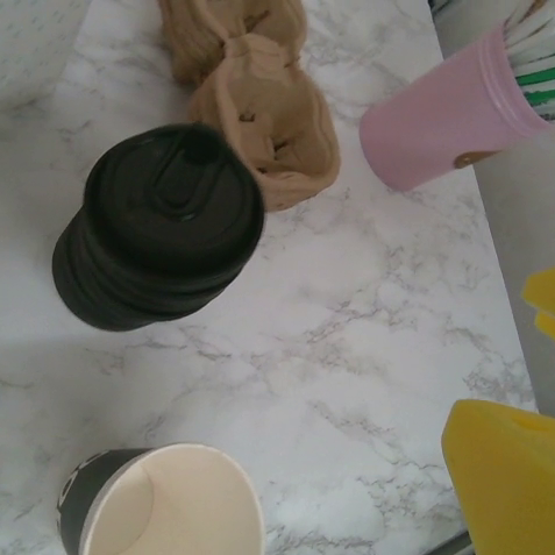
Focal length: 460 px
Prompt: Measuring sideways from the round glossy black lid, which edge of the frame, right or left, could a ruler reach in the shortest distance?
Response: left

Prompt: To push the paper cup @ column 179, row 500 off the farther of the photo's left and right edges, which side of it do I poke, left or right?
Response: left

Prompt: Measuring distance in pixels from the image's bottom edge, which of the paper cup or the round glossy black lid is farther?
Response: the round glossy black lid

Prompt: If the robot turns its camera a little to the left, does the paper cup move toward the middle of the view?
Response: yes

